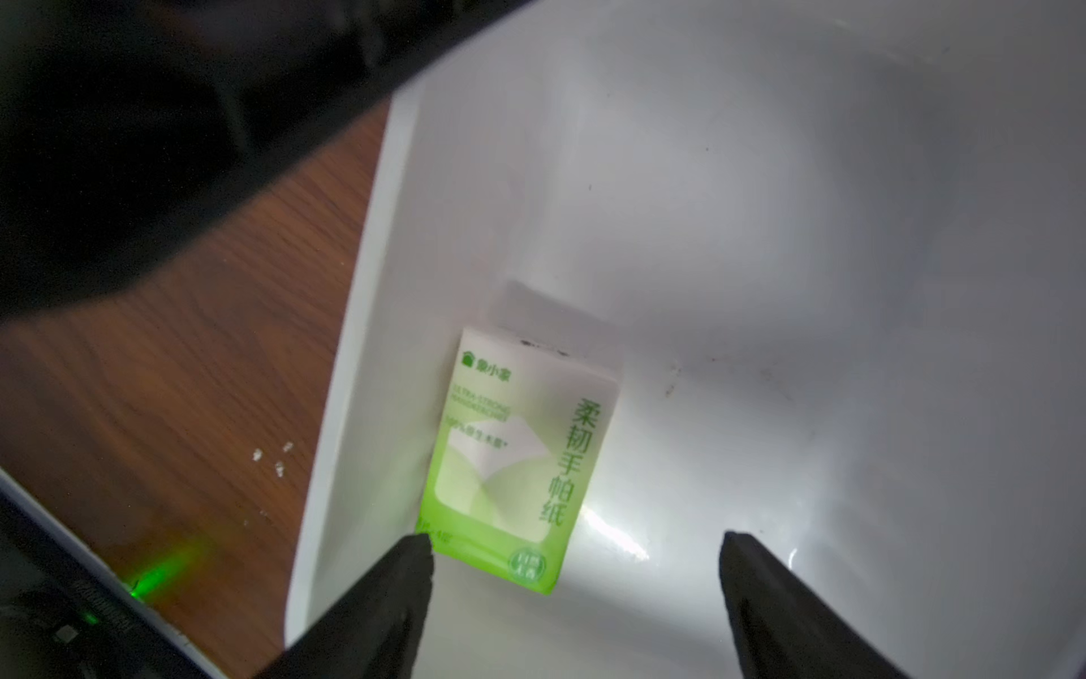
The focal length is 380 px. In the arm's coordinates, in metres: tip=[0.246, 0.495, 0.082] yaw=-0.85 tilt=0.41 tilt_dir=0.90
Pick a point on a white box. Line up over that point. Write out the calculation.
White box: pixel (765, 205)
Where the gripper would land: (580, 506)
Gap right in the image ≈ 0.062 m
Gap up in the image ≈ 0.093 m
Image right, in the arm's axes = (cos(yaw), sin(yaw)) = (cos(-0.85), sin(-0.85)) = (0.660, -0.751)
Image up, in the arm's axes = (-sin(yaw), cos(yaw)) = (0.751, 0.660)
Move = gap right * image right + gap up * image up = 0.062 * (0.660, -0.751) + 0.093 * (0.751, 0.660) = (0.111, 0.015) m
New position = tip + move = (0.246, 0.495) + (0.111, 0.015) = (0.357, 0.510) m
Distance to move = sqrt(0.111^2 + 0.015^2) = 0.112 m
Already lined up (within 0.02 m)? 0.112 >= 0.02, so no
